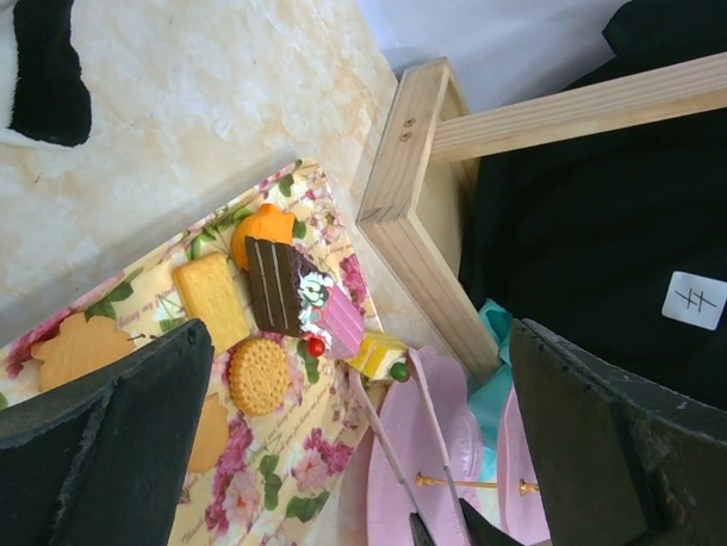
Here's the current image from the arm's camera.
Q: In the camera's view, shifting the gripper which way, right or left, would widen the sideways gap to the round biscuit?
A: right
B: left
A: A
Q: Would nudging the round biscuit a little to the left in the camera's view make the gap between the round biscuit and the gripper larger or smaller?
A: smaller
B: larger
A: B
